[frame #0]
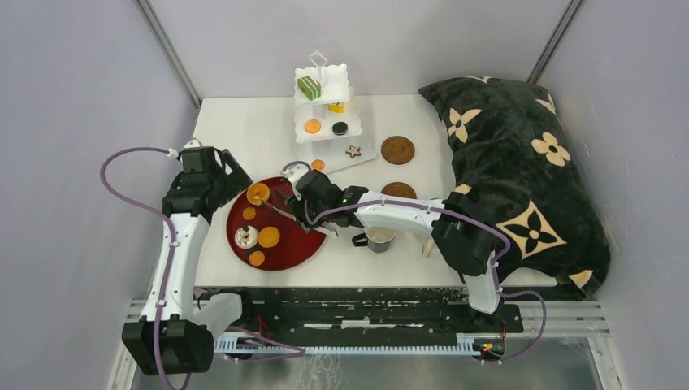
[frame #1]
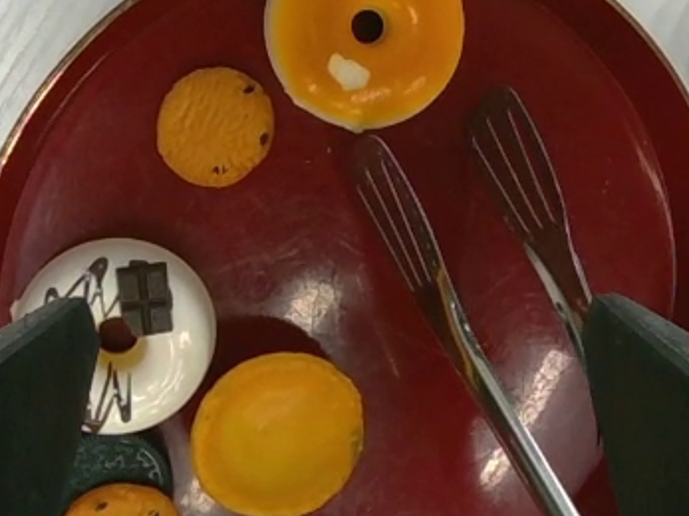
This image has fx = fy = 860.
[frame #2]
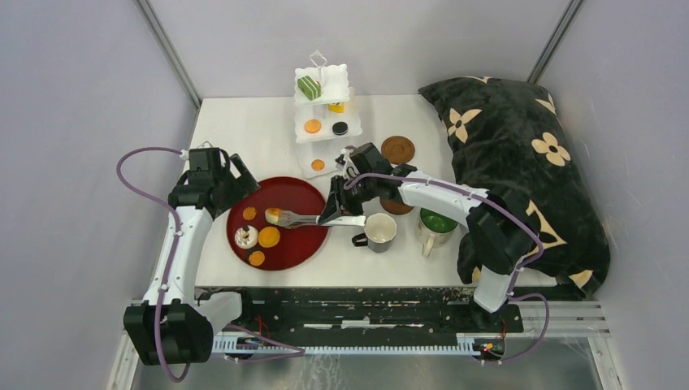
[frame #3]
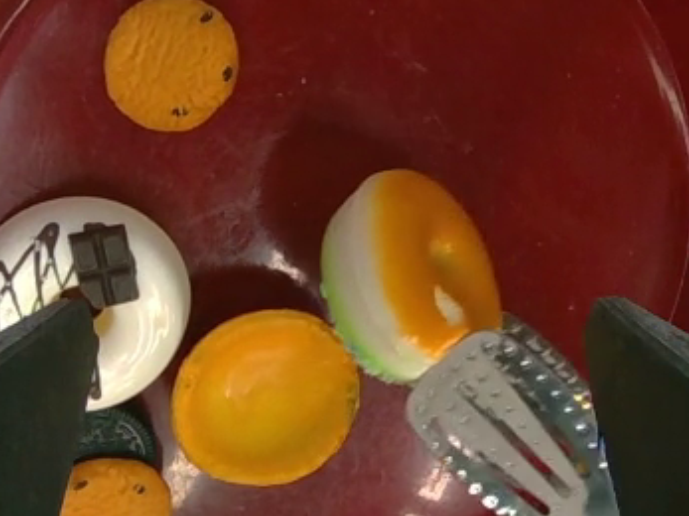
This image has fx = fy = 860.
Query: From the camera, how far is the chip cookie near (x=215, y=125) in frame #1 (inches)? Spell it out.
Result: twelve inches
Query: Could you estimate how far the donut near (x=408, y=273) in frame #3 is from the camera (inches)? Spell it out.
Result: ten inches
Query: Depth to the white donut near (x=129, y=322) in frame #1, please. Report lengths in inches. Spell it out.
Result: eleven inches
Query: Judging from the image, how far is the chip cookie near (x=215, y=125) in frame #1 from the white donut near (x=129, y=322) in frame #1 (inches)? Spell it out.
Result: three inches
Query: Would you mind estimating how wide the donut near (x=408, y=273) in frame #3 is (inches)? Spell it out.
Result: two inches
